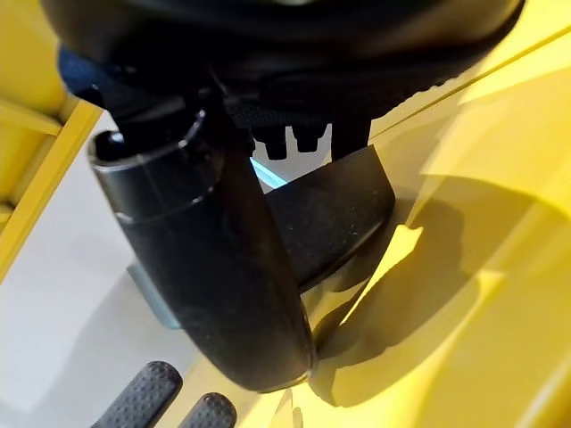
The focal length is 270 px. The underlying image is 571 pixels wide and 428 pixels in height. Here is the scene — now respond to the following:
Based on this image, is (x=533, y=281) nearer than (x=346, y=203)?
Yes

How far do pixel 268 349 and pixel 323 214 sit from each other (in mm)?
47

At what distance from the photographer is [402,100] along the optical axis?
61 mm

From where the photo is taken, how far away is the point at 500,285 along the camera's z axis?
69 millimetres

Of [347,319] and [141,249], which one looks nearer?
[141,249]

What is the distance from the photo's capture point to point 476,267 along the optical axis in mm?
78

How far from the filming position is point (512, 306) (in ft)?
0.208

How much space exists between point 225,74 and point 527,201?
3.42 inches

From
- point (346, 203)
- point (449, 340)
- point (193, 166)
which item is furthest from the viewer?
point (346, 203)

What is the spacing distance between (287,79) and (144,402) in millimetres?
99

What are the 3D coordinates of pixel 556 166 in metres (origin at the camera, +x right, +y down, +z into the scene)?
(0.076, -0.016, 0.075)

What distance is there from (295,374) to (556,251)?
0.076 meters

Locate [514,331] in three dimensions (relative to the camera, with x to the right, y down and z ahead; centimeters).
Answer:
(5.1, 2.4, 6.0)

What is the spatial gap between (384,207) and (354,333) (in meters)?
0.054

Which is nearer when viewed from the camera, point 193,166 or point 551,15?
point 193,166

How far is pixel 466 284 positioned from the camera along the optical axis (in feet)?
0.254

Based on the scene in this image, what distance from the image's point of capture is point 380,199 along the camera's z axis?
0.116 m

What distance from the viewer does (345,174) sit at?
4.18 inches

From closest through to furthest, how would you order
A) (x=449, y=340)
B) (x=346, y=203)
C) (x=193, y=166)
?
(x=193, y=166) < (x=449, y=340) < (x=346, y=203)

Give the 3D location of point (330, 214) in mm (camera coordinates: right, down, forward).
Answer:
(17, -3, 99)

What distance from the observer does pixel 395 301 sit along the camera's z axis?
0.095 m

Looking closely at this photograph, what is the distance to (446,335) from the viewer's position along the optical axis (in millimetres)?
73
